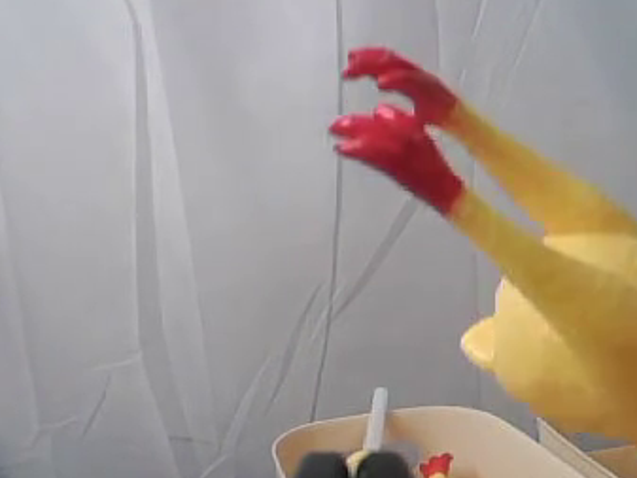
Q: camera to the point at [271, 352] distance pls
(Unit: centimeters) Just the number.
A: 83.2
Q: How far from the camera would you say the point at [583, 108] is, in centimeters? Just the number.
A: 83.2
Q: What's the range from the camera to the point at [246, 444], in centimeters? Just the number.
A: 84.7
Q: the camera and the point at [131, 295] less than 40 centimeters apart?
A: No.
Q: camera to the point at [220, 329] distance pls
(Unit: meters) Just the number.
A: 0.822
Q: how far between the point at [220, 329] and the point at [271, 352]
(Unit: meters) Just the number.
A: 0.050
